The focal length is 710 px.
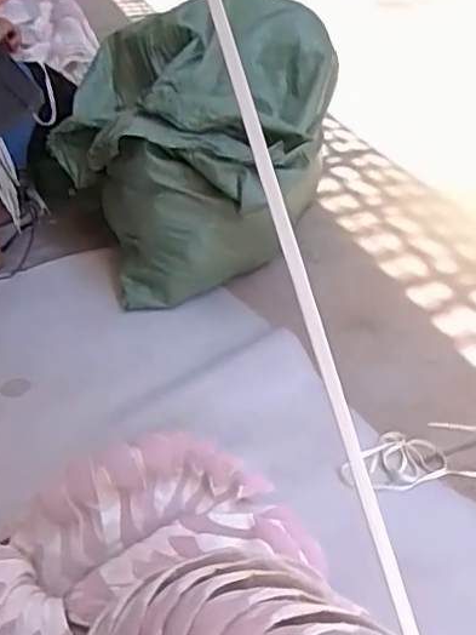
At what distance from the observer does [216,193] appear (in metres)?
1.26

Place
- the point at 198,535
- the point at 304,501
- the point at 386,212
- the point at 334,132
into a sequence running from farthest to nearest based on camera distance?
1. the point at 334,132
2. the point at 386,212
3. the point at 304,501
4. the point at 198,535

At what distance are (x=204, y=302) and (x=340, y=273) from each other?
0.936 feet

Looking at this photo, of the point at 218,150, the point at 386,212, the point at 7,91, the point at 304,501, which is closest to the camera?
the point at 7,91

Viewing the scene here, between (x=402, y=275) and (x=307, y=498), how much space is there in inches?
22.81

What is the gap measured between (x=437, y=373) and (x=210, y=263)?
45.5 centimetres

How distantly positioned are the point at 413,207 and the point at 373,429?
2.342 ft

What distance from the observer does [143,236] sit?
1.38m

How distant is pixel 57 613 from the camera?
0.75 meters

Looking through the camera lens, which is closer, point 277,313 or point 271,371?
point 271,371

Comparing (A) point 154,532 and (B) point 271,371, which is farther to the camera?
(B) point 271,371

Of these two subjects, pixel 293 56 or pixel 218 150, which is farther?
pixel 293 56

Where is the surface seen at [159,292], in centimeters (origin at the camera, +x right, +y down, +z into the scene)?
(-14.9, -4.7, 136.0)

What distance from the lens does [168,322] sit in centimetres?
137.5

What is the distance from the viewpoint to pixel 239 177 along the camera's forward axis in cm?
122.1

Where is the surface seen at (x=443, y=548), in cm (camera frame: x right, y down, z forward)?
(26.8, 30.0, 90.9)

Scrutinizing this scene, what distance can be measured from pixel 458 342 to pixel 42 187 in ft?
3.16

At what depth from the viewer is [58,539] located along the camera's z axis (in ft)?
2.70

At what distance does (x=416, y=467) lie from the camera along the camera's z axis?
102.2 centimetres

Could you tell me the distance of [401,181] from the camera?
68.87 inches

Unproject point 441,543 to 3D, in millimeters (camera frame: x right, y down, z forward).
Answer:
(266, 295, 914)

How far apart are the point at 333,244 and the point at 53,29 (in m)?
0.89

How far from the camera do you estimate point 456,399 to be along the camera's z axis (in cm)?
115.1
